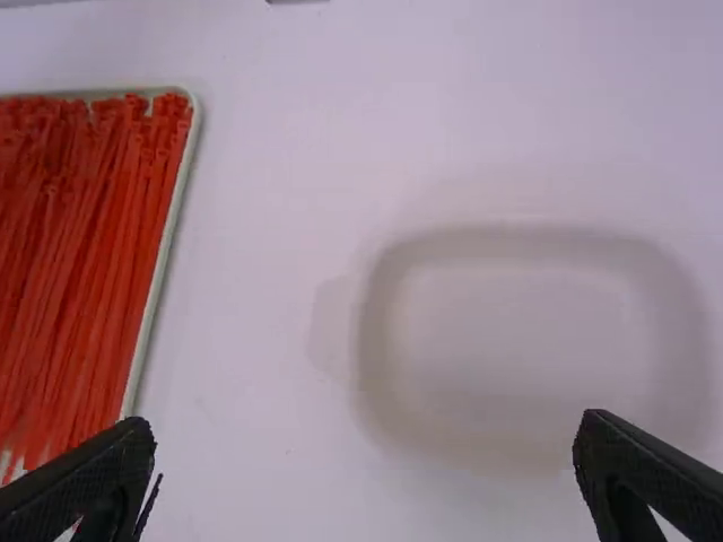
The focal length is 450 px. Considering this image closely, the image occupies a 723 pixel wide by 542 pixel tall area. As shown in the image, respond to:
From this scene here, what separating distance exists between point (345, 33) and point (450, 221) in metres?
0.195

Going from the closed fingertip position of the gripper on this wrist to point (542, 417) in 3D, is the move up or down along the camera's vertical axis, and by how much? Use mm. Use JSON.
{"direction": "down", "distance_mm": 49}

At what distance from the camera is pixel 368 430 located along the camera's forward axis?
0.922 feet

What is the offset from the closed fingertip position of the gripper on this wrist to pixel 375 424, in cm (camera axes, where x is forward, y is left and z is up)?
(18.6, -0.7, -5.9)

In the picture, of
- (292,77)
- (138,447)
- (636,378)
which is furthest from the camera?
(292,77)

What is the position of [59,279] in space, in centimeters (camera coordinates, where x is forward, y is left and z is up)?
(35.0, 24.2, -0.3)

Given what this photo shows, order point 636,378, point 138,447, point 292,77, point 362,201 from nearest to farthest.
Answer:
point 138,447 < point 636,378 < point 362,201 < point 292,77

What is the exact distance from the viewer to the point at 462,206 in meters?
0.309

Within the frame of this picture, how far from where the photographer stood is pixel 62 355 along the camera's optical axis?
333 mm

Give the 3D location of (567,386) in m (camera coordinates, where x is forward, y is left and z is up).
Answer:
(0.262, -0.122, -0.066)

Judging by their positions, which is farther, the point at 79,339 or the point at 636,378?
the point at 79,339

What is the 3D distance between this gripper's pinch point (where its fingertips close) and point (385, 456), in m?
0.197

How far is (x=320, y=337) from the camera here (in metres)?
0.304

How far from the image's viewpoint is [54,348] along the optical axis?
0.339 metres

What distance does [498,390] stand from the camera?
270 mm

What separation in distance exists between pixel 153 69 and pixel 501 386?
0.403 m

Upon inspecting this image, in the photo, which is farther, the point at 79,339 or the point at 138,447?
the point at 79,339

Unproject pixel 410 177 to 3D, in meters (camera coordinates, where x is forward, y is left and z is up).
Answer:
(0.323, -0.035, 0.072)

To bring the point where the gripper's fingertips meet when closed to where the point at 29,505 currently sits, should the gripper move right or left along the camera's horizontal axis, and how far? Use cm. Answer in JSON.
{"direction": "left", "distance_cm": 4.7}

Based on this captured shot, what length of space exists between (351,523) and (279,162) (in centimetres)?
26.1

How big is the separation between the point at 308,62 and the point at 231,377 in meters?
0.262

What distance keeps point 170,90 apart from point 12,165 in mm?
158

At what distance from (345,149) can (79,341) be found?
0.248m

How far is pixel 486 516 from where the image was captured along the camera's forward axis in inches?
10.03

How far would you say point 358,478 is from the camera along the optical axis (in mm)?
275

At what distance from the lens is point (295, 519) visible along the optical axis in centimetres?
27.6
